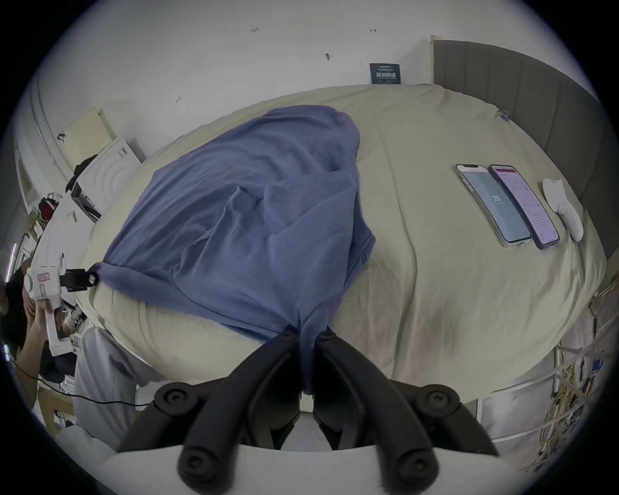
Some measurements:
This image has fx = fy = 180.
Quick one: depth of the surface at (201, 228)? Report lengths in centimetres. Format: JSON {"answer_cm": 24.6}
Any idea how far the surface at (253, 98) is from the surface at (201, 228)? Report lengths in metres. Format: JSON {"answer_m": 1.091}
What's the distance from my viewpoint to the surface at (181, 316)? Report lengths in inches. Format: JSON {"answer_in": 7.4}
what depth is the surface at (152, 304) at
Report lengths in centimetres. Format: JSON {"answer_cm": 19.9}
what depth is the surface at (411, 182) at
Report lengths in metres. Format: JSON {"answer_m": 0.201}
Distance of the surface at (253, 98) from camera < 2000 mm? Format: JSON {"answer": true}
